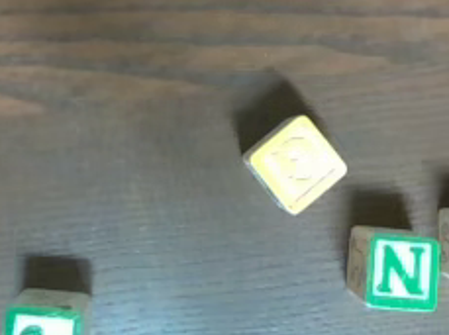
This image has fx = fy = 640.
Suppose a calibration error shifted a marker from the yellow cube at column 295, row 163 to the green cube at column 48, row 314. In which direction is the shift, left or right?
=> left
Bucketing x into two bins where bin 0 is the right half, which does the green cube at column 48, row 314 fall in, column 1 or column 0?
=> column 1
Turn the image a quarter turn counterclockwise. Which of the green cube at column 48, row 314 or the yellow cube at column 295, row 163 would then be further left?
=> the yellow cube
